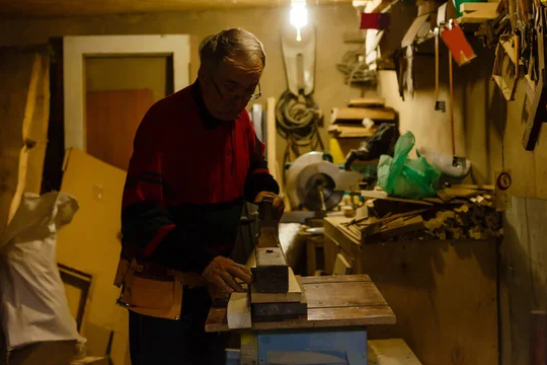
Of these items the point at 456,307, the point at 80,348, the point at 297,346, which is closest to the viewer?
the point at 297,346

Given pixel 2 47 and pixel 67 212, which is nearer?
pixel 67 212

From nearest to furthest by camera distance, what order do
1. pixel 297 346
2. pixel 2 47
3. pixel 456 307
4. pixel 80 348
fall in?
pixel 297 346 → pixel 456 307 → pixel 80 348 → pixel 2 47

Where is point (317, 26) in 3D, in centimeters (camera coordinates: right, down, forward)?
(35, -122, 498)

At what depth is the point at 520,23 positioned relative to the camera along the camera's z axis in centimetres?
216

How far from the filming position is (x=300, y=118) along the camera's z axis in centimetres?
497

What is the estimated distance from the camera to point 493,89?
273cm

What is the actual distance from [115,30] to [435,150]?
272 centimetres

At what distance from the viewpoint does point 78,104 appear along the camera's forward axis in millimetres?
4757

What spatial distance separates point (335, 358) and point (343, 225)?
1.60m

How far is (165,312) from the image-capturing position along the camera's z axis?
5.94 feet

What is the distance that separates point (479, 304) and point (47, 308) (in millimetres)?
2209

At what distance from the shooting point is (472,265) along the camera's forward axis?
277 cm

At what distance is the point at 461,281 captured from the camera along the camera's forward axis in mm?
2777

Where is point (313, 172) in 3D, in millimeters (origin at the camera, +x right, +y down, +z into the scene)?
(260, -63, 4112)

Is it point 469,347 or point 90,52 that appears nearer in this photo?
point 469,347

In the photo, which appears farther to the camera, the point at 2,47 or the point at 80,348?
the point at 2,47

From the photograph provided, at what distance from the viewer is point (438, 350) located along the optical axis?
2795 millimetres

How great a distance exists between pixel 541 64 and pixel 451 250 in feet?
3.30

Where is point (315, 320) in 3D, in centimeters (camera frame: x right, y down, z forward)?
(11, 36, 162)

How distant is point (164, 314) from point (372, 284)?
65 cm

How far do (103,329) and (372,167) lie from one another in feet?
6.51

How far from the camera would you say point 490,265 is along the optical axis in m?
2.76
